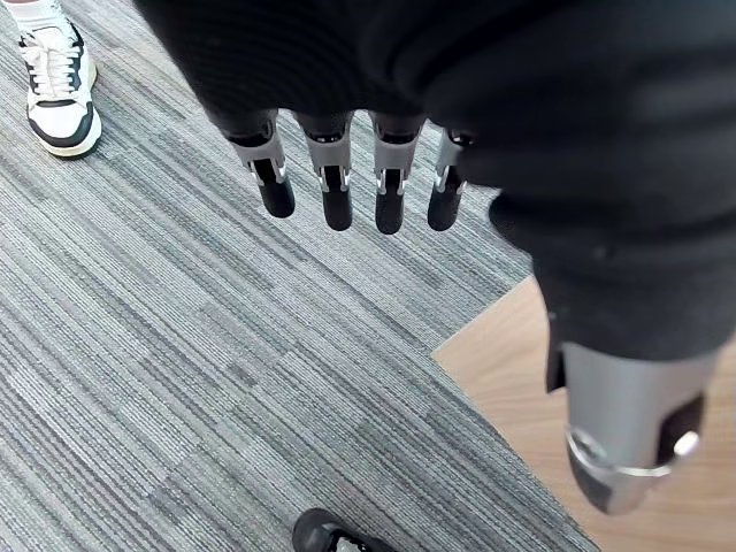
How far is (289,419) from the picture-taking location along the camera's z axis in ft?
1.617

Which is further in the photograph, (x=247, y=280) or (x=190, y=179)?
(x=190, y=179)

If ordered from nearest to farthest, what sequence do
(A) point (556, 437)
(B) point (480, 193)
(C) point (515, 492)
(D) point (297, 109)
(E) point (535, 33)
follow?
(E) point (535, 33) → (D) point (297, 109) → (A) point (556, 437) → (C) point (515, 492) → (B) point (480, 193)

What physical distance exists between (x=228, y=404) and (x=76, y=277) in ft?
0.981

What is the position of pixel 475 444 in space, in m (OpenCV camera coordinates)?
(0.147, 0.239, 0.525)

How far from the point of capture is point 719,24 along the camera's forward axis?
31mm

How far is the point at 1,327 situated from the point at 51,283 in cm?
8.0

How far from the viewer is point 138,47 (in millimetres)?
736

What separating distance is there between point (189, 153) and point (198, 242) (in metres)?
0.192

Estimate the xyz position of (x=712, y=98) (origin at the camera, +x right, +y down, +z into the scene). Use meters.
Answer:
(0.032, -0.018, 0.033)

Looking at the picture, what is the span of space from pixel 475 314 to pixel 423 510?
1.025 ft

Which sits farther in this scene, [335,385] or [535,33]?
[335,385]

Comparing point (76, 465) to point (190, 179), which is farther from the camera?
point (190, 179)

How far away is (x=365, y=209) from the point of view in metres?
0.671

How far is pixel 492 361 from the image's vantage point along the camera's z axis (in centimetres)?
40.2

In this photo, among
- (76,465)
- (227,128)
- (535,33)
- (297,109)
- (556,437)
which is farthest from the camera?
(76,465)

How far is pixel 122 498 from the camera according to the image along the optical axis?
0.422 m

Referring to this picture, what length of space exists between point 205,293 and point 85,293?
16.2 cm

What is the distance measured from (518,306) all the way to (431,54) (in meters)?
0.316

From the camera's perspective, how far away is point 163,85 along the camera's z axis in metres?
0.704

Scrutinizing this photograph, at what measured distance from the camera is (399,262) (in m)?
0.636

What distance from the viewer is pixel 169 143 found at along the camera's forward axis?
2.131 feet

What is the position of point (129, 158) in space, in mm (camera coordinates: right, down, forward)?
(-442, -227, 621)
